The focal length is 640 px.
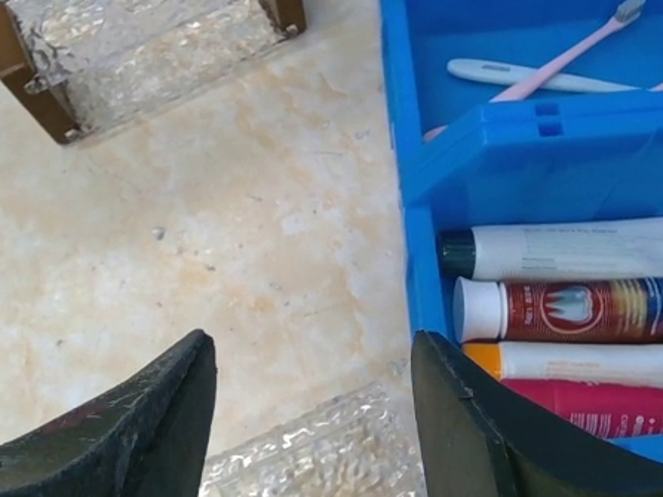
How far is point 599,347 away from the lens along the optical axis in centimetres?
33.4

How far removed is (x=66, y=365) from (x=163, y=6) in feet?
0.735

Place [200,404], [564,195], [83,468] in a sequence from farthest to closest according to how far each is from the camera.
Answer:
[564,195] > [200,404] > [83,468]

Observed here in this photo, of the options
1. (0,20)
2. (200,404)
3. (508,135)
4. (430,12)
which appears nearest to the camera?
(200,404)

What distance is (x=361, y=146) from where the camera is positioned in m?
0.420

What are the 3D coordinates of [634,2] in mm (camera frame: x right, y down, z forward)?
(195, -159, 412)

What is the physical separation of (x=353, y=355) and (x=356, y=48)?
0.215 m

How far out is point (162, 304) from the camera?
0.390 metres

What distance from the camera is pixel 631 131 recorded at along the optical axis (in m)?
0.286

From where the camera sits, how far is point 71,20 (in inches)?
15.43

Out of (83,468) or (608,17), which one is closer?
(83,468)

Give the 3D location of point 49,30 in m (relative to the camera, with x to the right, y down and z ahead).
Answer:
(-0.171, -0.132, 0.389)

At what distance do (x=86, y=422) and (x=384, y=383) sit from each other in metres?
0.285

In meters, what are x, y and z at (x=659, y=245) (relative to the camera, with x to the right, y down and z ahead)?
(0.185, -0.002, 0.360)

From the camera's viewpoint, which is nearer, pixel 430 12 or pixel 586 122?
pixel 586 122

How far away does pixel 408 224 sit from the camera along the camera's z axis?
0.338m

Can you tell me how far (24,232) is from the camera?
41.5 centimetres

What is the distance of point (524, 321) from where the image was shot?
336mm

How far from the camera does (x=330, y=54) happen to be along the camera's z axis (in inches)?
17.64

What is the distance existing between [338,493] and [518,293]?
14.4cm

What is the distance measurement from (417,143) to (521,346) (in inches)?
4.83

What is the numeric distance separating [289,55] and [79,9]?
0.138 m

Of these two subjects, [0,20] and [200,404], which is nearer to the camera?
[200,404]
